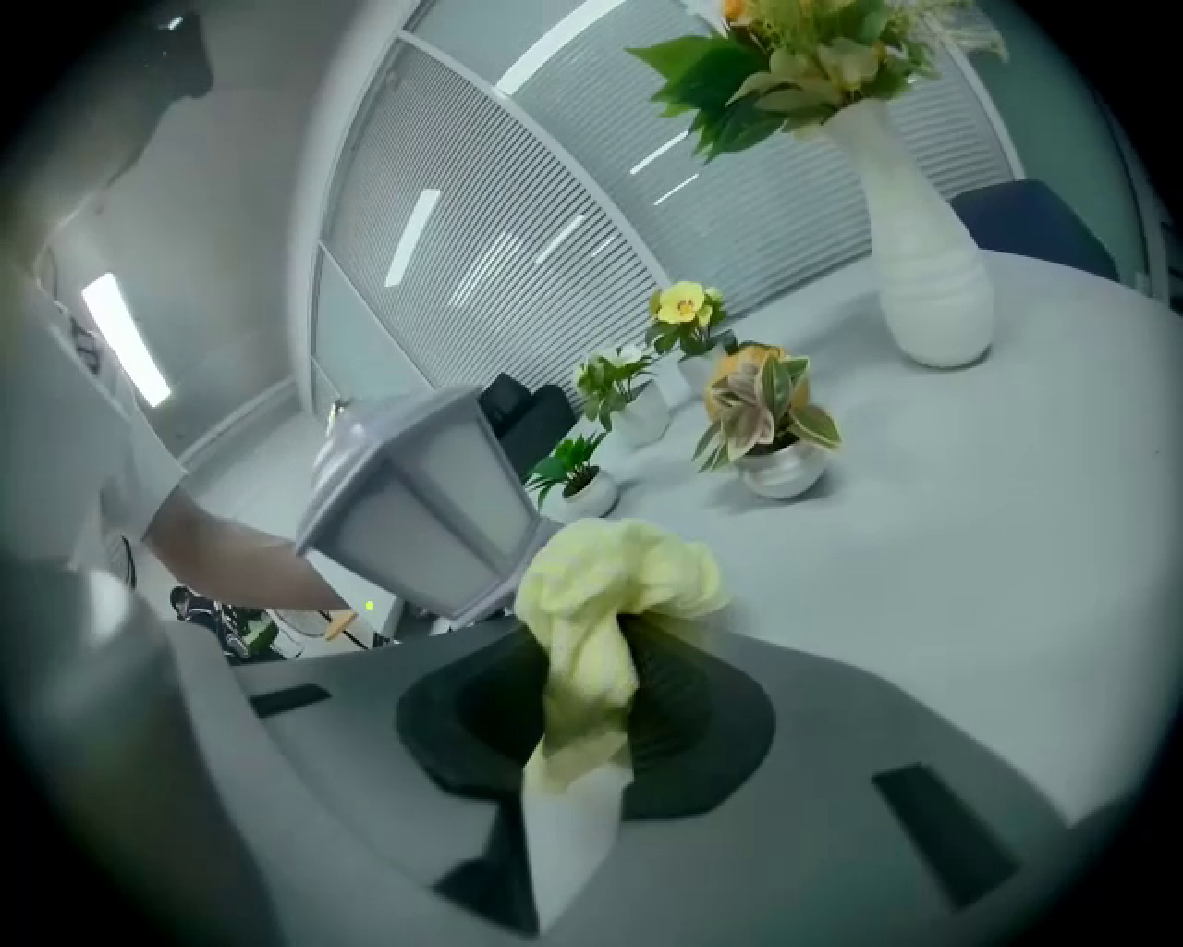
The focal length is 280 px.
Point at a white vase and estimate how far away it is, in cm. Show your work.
Pixel: (642, 418)
Edge pixels: (622, 439), (664, 400)
Size in pixels = sqrt((664 - 622)**2 + (439 - 400)**2) = 57 px
Physical size ~ 7.9 cm
Depth = focal length * physical size / size in pixels = 280 * 7.9 / 57 = 38.8 cm
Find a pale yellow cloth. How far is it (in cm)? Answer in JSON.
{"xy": [601, 570], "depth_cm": 9.1}
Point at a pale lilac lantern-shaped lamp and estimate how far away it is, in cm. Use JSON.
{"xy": [420, 504], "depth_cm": 6.6}
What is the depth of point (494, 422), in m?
0.973
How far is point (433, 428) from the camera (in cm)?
7.0
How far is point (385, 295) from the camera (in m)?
0.993
